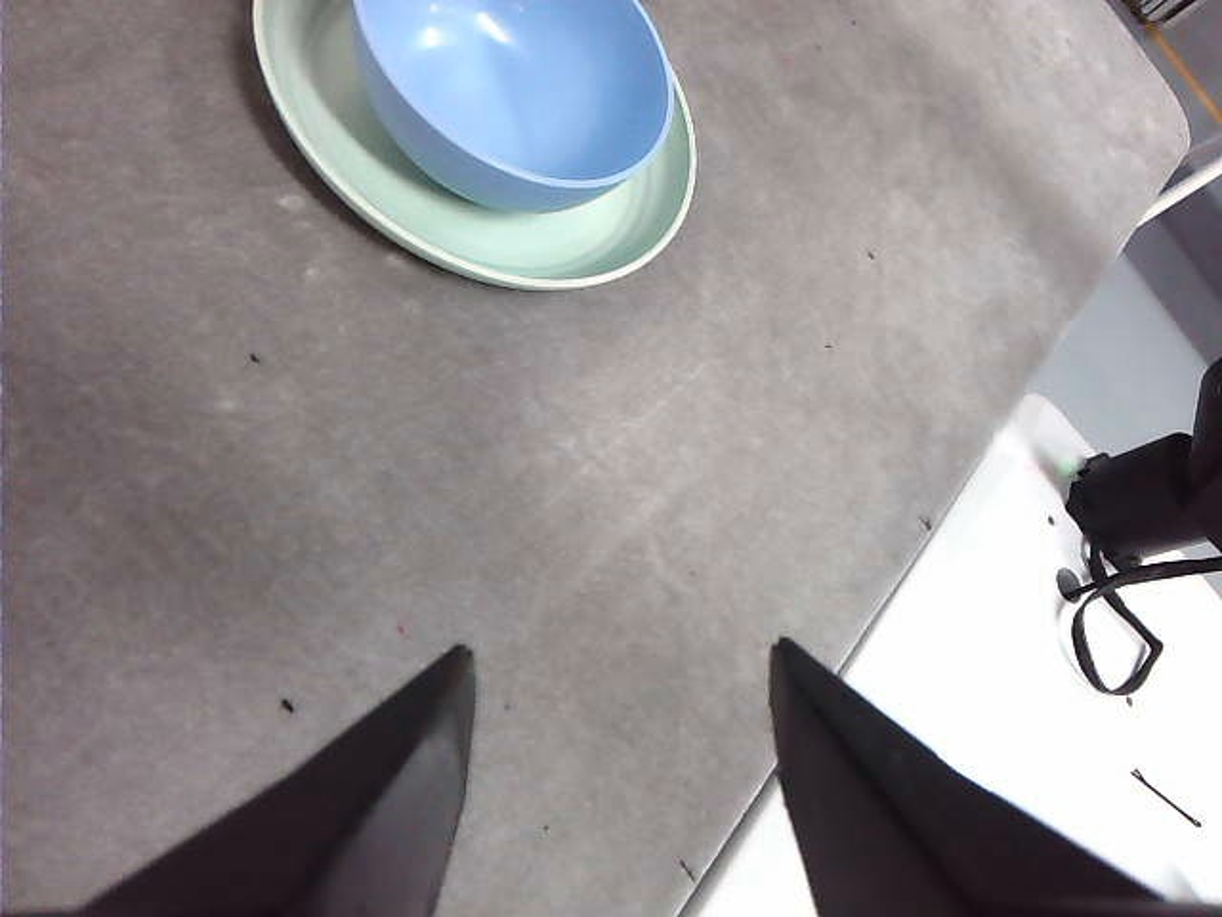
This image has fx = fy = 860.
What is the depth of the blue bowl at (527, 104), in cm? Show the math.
Real size ≈ 13.0 cm
Edges: (373, 106), (673, 106)
Size in the image = 673 - 373 = 300 px
Depth = focal length * real size / size in the image = 860 * 13.0 / 300 = 37.3 cm
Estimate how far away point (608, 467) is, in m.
0.372
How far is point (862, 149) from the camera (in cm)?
54.1
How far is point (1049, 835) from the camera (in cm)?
7.5
